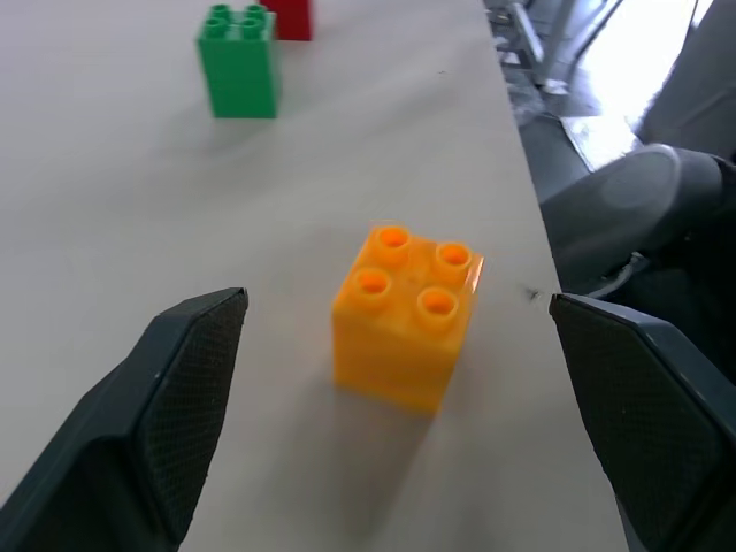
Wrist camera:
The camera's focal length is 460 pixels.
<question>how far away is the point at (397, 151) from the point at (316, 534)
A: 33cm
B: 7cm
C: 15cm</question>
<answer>C</answer>
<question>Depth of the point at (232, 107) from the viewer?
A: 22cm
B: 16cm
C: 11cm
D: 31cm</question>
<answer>A</answer>
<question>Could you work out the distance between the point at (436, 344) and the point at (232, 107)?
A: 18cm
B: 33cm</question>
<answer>A</answer>
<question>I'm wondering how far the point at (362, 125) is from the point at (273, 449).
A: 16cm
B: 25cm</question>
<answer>A</answer>
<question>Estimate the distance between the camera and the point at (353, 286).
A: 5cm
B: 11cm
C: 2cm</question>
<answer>B</answer>
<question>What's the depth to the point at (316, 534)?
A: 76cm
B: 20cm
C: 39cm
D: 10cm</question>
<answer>D</answer>
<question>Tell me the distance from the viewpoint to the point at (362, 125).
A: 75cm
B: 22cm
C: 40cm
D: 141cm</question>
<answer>B</answer>
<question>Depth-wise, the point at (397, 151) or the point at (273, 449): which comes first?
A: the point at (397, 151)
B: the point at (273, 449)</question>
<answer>B</answer>
